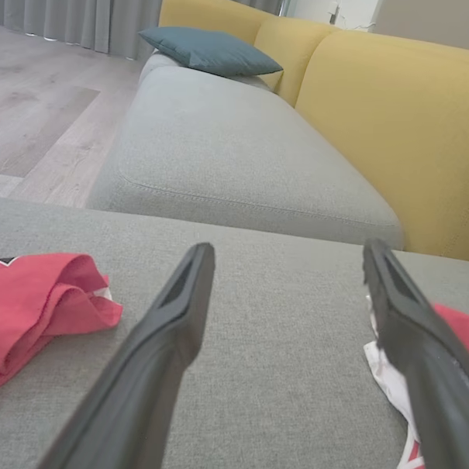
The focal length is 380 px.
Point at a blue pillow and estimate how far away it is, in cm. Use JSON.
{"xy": [212, 51], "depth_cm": 155.4}
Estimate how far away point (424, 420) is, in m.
0.069
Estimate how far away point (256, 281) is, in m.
0.350
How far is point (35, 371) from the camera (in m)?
0.213
